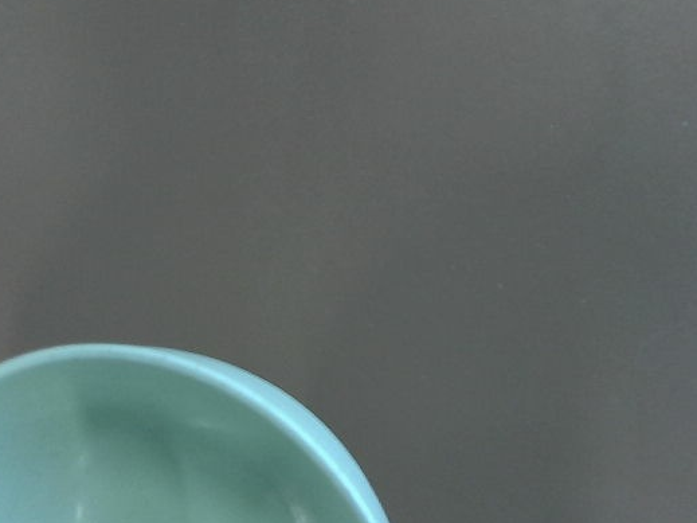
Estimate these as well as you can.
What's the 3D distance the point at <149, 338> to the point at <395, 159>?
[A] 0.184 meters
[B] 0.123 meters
B
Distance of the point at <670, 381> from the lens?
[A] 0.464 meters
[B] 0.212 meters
B
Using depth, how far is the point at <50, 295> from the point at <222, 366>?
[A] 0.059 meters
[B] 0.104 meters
B
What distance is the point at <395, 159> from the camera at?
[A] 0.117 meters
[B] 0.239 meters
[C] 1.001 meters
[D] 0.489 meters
B
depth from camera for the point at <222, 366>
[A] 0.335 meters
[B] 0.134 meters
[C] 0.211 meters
C
